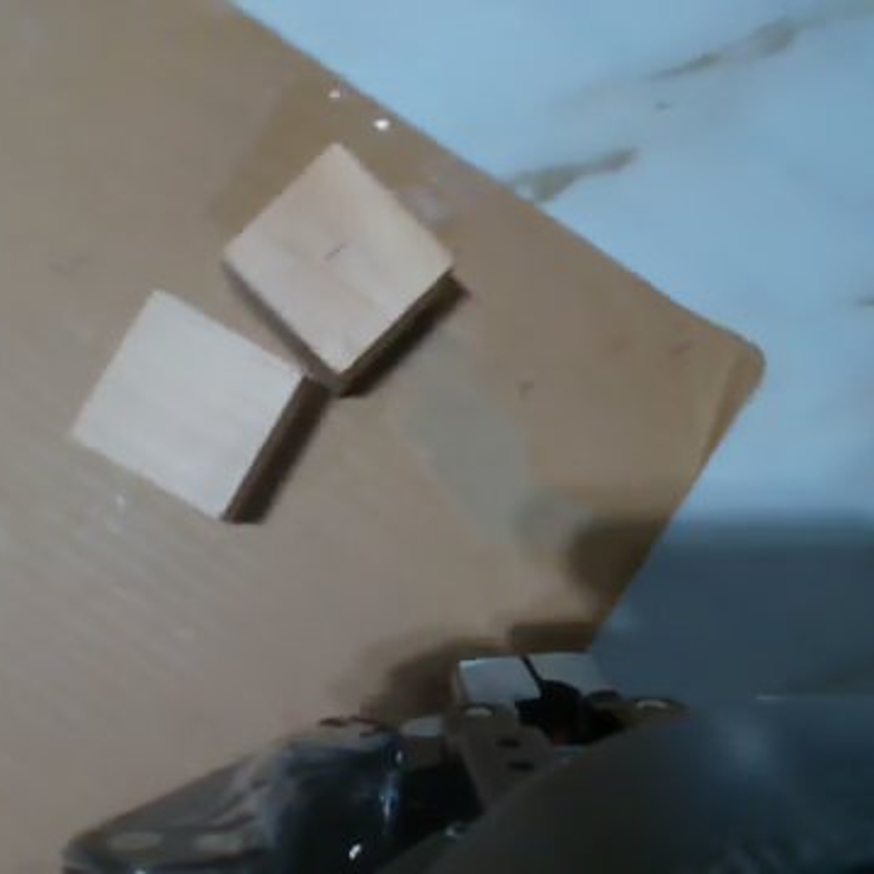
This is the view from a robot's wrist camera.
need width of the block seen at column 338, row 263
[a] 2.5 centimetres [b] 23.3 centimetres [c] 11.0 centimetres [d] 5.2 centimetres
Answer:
d
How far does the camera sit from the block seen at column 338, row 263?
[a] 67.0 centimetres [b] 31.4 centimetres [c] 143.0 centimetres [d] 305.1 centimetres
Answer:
b
